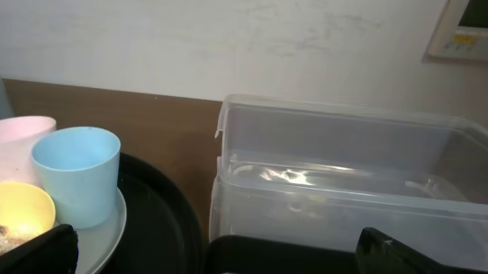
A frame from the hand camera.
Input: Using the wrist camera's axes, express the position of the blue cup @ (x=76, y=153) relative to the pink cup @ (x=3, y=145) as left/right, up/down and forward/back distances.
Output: right 48 mm; down 10 mm; forward 39 mm
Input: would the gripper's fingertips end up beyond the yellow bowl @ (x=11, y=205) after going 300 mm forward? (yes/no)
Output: yes
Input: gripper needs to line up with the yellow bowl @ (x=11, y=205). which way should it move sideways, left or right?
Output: left
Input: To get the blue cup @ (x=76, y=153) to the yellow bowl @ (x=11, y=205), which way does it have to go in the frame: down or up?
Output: down
